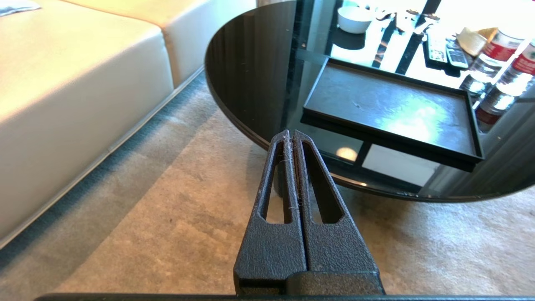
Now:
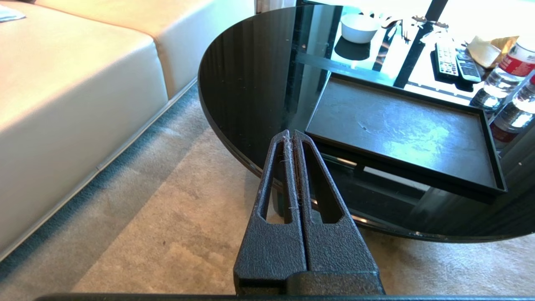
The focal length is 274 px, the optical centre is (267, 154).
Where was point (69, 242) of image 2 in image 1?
[81, 219]
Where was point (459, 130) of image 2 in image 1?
[445, 109]
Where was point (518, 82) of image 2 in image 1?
[501, 67]
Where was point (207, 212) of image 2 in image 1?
[211, 193]
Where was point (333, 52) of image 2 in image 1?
[332, 42]
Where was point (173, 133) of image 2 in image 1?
[178, 122]
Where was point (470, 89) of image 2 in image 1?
[458, 75]
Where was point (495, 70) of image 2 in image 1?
[480, 56]
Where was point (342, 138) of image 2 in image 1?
[337, 114]
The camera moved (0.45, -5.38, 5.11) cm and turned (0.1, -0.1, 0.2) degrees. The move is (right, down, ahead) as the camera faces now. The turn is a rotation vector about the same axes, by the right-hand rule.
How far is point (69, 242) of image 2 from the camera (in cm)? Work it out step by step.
Match in image 1: (81, 219)
Lens distortion: small
Without the rotation = (81, 219) rotated by (-0.1, 0.1, -0.2) degrees = (82, 220)
Shift in y = 220 - 242 = -22 px
Pixels from centre = 220 - 154 = 66 px
Depth = (focal length * move down - pixels from centre * move ahead) / shift = (274 * (-5.38) - 66 * 5.11) / (-22) = (-1474.12 - 337.26) / (-22) = -1811.38 / (-22) = 82.3 cm
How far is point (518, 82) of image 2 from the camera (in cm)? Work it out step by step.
Match in image 1: (501, 67)
Lens distortion: small
Without the rotation = (501, 67) rotated by (-0.1, 0.1, -0.2) degrees = (501, 67)
Shift in x = 501 - 518 = -17 px
Pixels from centre = 501 - 267 = 234 px
Depth = (focal length * move right - pixels from centre * move ahead) / shift = (274 * 0.45 - 234 * 5.11) / (-17) = (123.3 - 1195.74) / (-17) = -1072.44 / (-17) = 63.1 cm
